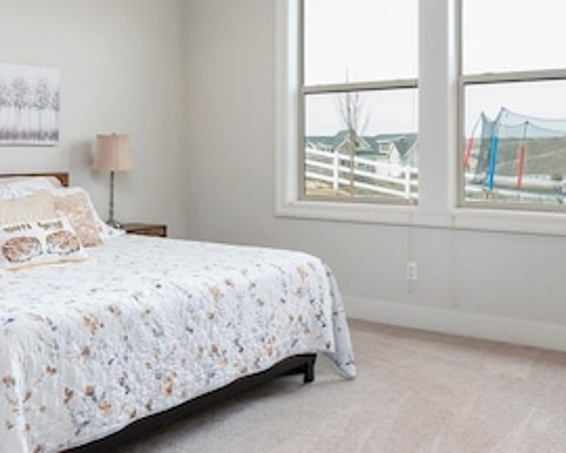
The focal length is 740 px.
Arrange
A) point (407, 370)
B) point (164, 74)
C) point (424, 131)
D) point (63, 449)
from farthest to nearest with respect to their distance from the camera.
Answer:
point (164, 74)
point (424, 131)
point (407, 370)
point (63, 449)

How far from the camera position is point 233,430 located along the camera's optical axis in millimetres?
3152

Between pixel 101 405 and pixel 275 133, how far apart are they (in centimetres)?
306

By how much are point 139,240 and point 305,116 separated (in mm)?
1743

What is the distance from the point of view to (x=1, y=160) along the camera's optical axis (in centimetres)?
455

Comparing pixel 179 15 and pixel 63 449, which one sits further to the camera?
pixel 179 15

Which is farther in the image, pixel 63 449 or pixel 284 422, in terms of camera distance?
pixel 284 422

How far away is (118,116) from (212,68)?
0.85m

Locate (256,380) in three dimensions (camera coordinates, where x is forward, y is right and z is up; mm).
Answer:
(3397, -116, -665)

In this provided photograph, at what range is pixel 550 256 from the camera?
4.28 m

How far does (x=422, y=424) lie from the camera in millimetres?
3198

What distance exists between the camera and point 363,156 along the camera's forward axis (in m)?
5.12

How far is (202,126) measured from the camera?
18.9ft

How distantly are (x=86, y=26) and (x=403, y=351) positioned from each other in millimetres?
2963

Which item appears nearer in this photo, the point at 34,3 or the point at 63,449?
the point at 63,449

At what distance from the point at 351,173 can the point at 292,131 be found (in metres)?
0.54

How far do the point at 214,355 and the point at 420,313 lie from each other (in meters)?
2.07

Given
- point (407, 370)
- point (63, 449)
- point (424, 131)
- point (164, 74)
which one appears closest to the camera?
point (63, 449)

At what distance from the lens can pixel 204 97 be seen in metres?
5.71

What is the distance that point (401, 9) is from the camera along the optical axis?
15.8 ft

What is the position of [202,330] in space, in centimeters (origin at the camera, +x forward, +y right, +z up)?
(303, -32, -40)

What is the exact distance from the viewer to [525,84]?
4384 mm

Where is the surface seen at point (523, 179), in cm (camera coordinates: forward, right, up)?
(446, 144, 29)
